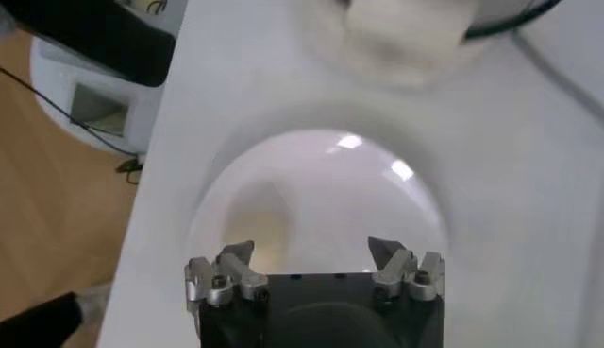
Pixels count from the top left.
From the camera, the spot at column 112, row 197 is more distant than the spot at column 278, row 90 by 29.7 in.
In camera coordinates, the spot at column 319, row 32 has a depth of 16.5 in.
In camera coordinates, the spot at column 424, row 183 has a depth of 16.2 in.
Relative to the camera, the spot at column 555, row 52 sits at a depth of 16.8 in.
The spot at column 319, row 32 lies at a distance from the spot at column 555, row 52 of about 12.8 in.
The spot at column 435, row 153 is at a depth of 16.3 in.
The distance from the camera to the spot at column 413, row 153 is 16.3 in.
